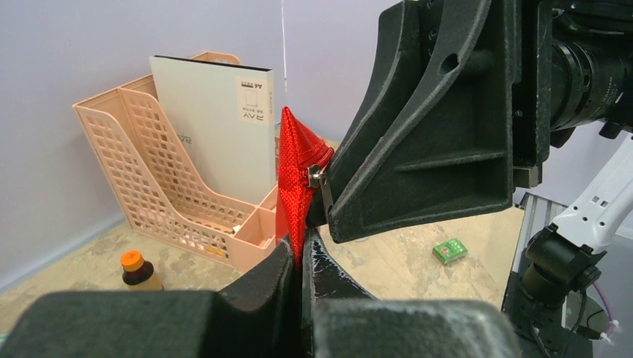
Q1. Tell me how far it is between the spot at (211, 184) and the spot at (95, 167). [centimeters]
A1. 21.5 cm.

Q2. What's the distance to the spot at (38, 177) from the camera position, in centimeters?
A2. 53.7 cm.

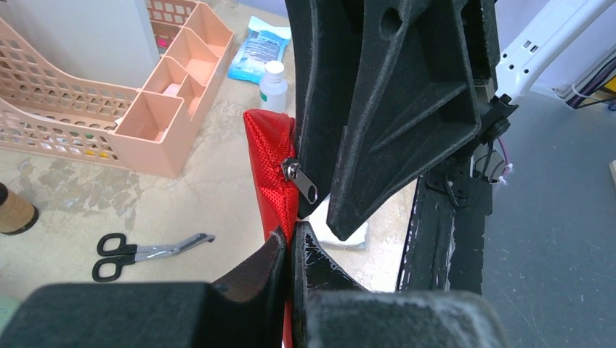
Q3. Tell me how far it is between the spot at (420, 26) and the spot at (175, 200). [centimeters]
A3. 42.0 cm.

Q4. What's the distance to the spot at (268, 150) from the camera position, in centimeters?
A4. 13.8 cm.

